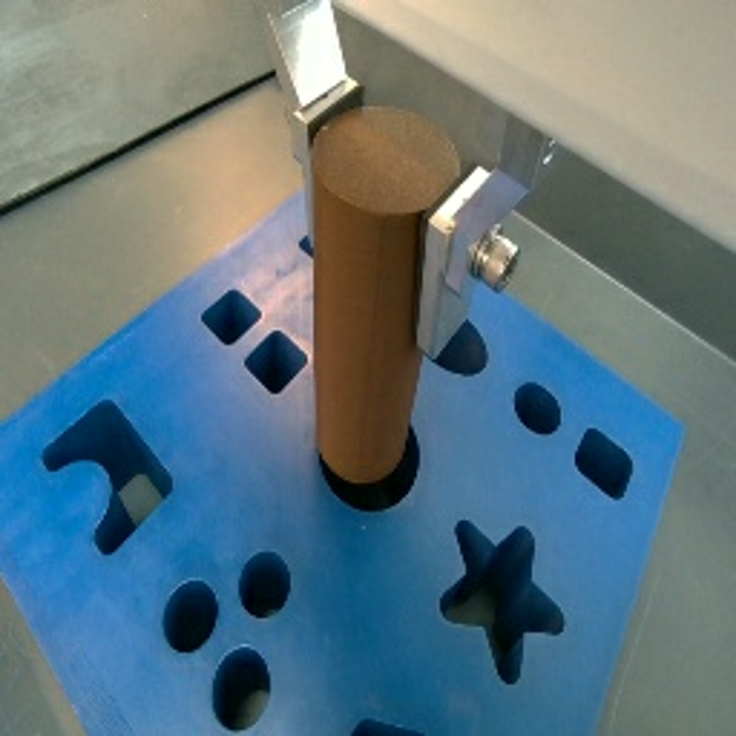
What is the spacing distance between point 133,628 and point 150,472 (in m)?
0.071

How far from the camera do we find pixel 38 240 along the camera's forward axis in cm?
30.9

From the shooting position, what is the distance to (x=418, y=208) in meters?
0.106

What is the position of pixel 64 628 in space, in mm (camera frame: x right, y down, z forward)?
(-99, 66, 149)

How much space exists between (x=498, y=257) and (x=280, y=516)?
11.2 cm

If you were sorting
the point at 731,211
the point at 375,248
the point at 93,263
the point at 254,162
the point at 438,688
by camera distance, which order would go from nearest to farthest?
the point at 731,211, the point at 375,248, the point at 438,688, the point at 93,263, the point at 254,162

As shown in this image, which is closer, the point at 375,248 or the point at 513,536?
the point at 375,248

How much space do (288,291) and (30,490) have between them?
12.8cm

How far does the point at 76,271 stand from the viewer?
296 millimetres

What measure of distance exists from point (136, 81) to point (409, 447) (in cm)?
33.9

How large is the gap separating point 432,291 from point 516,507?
100mm

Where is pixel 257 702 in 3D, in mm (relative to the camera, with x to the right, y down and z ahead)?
(-40, 99, 175)

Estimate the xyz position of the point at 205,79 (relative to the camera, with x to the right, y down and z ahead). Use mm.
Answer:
(-140, -197, 405)

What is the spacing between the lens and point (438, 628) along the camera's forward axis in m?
0.158

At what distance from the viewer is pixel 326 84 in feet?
0.409

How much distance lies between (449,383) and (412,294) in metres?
0.097

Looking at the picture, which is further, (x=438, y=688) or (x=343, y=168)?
(x=438, y=688)

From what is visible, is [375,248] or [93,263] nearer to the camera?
[375,248]

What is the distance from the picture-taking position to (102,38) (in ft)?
1.179

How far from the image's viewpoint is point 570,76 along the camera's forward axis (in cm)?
7.1

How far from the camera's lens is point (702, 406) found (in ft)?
0.928

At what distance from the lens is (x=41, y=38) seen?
0.336 meters

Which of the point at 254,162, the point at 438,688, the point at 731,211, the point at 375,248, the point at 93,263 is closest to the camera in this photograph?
the point at 731,211
